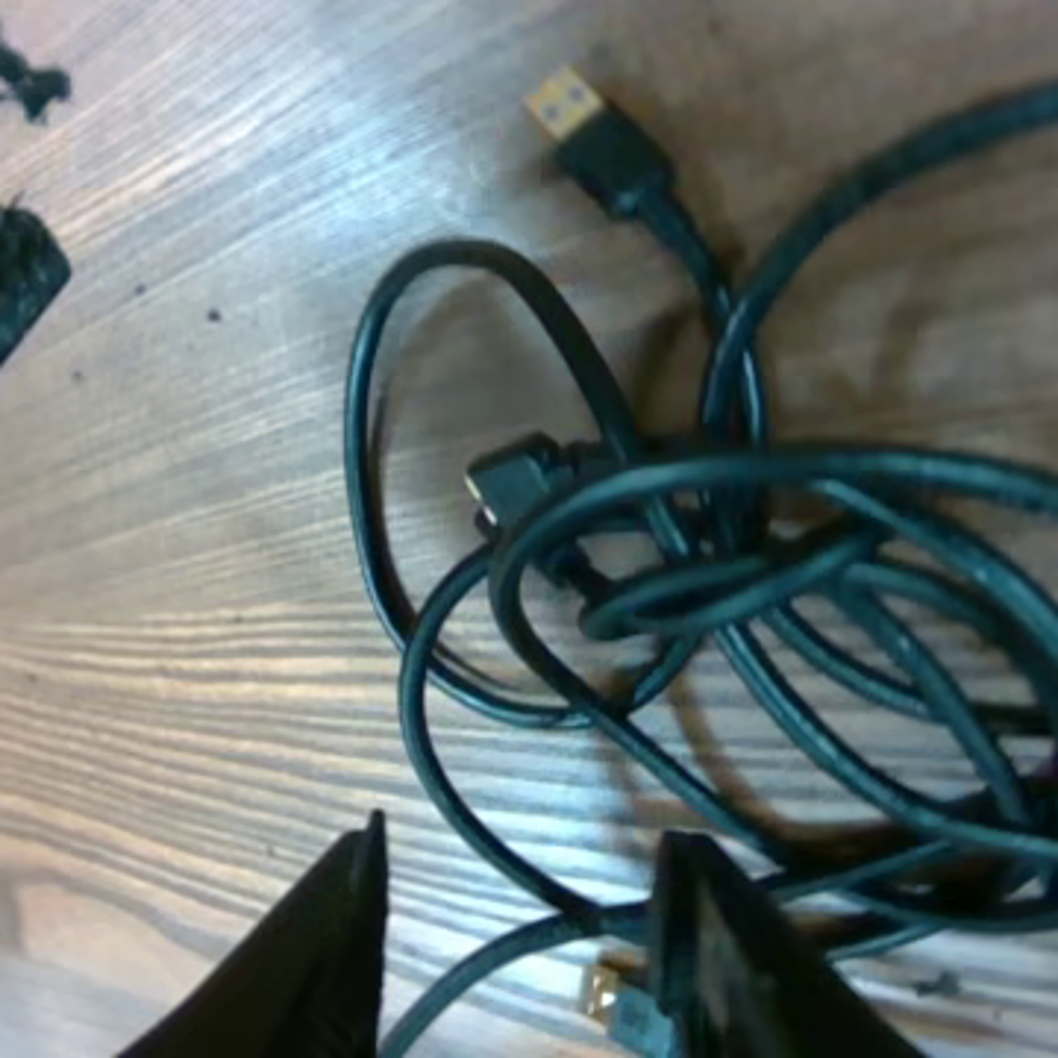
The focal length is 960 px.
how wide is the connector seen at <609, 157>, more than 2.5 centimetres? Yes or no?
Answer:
No
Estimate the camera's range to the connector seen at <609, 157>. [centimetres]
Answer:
17.8 centimetres
